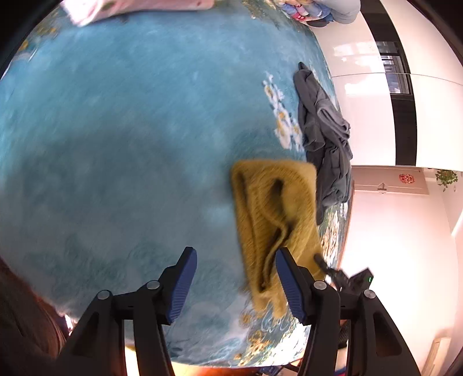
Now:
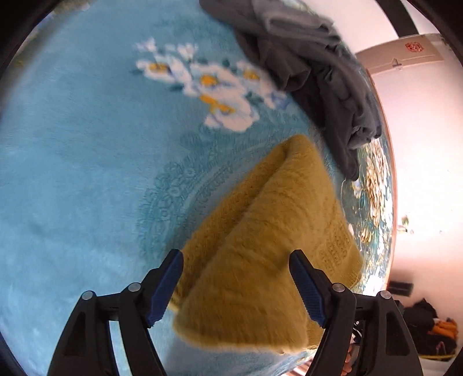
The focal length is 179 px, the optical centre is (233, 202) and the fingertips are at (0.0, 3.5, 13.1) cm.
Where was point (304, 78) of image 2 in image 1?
[319, 147]
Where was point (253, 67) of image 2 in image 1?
[298, 126]
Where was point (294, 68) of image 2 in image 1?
[318, 138]
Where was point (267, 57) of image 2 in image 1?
[307, 126]
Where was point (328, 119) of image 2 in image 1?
[320, 174]
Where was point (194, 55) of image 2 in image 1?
[282, 99]
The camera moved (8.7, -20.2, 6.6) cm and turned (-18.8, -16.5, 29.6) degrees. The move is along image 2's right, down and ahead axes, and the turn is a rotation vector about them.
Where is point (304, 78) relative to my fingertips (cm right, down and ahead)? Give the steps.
Match in image 1: (319, 147)
Lens distortion: noticeable, but triangulation still works here
Corrected for the turn = (319, 147) rotated by (18.8, 16.5, -29.6) degrees = (346, -21)
Disparity in y = -21 − 78 = -99 px
Pixels from centre = -21 − 202 = -223 px
Depth = (focal length × move down − pixels from centre × move ahead) / disparity = (179 × (-20.2) − (-223) × 6.6) / (-99) = (-3615.8 − (-1471.8)) / (-99) = -2144 / (-99) = 21.7 cm
Right of the camera ≈ 11.3 cm
Down from the camera ≈ -19.8 cm
From the fingertips = (right, down, depth) − fingertips = (11.3, -19.8, 21.7) − (0.0, 3.5, 13.1) = (11.3, -23.3, 8.6) cm
Between the fingers? no
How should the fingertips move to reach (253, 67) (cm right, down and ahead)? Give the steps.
Match in image 1: (298, 126)
Lens distortion: noticeable, but triangulation still works here
Corrected for the turn = (298, 126) rotated by (18.8, 16.5, -29.6) degrees = (302, -29)
Disparity in y = -29 − 67 = -96 px
Pixels from centre = -29 − 202 = -231 px
Depth = (focal length × move down − pixels from centre × move ahead) / disparity = (179 × (-20.2) − (-231) × 6.6) / (-96) = (-3615.8 − (-1524.6)) / (-96) = -2091.2 / (-96) = 21.8 cm
Right of the camera ≈ 3.2 cm
Down from the camera ≈ -21.1 cm
From the fingertips = (right, down, depth) − fingertips = (3.2, -21.1, 21.8) − (0.0, 3.5, 13.1) = (3.2, -24.6, 8.7) cm
Between the fingers? no
